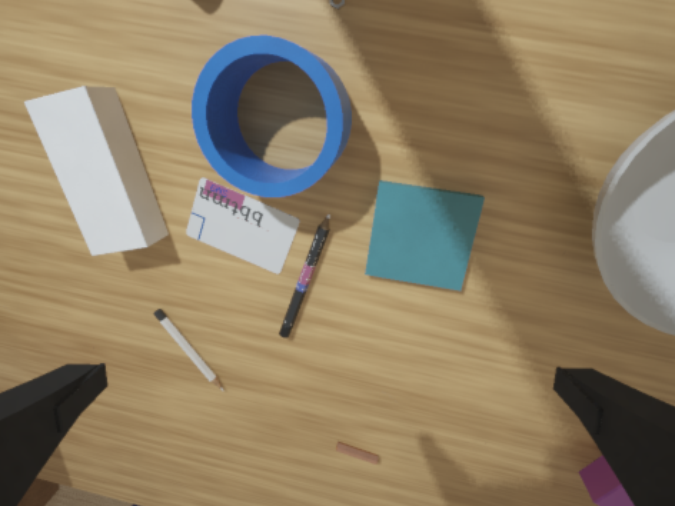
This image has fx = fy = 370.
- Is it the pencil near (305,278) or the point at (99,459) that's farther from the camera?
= point at (99,459)
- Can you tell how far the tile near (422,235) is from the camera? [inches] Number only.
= 10.7
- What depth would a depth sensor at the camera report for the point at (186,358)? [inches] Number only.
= 14.4
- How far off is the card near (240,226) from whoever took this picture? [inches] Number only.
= 11.8
